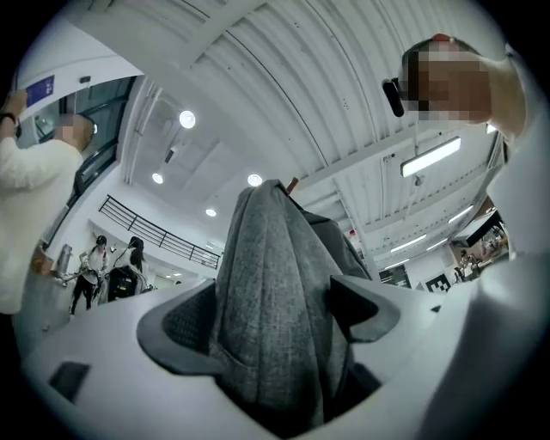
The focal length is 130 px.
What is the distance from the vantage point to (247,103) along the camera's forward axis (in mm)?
1044

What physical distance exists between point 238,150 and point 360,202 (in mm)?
2318

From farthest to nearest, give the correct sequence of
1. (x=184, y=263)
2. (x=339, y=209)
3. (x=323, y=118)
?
1. (x=184, y=263)
2. (x=339, y=209)
3. (x=323, y=118)

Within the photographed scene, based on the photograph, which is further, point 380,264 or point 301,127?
point 380,264

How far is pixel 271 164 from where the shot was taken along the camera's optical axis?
65.53 inches

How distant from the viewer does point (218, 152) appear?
153.1 centimetres

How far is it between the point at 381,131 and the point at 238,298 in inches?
84.81

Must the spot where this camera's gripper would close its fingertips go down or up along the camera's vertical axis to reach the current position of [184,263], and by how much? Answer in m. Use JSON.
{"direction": "down", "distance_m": 1.118}

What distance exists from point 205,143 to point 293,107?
3.967 ft

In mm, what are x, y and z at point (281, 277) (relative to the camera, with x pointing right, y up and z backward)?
(4, -37, -78)

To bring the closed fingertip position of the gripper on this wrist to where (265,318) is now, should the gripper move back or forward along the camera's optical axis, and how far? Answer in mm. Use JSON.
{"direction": "back", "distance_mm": 49}

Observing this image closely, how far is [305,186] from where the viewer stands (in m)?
1.816

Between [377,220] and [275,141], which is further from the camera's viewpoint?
[377,220]

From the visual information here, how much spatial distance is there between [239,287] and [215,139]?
1.889m

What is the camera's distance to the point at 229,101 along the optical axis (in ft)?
3.305

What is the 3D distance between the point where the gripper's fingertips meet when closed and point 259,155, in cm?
168.6

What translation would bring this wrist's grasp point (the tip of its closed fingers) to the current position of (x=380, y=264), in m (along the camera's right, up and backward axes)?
(3.411, -1.432, -3.311)

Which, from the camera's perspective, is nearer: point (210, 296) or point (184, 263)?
point (210, 296)

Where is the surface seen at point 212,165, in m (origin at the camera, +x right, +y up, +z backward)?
(-0.901, 0.771, -1.690)

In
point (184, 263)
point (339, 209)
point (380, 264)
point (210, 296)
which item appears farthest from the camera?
point (380, 264)

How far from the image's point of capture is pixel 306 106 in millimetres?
1088

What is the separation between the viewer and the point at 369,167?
163.0 cm

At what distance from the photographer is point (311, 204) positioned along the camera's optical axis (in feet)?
7.549

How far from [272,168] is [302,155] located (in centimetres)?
43.7

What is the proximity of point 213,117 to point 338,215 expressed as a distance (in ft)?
8.810

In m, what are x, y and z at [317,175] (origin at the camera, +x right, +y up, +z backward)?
(0.599, 0.611, -1.738)

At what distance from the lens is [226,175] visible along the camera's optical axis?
182.9cm
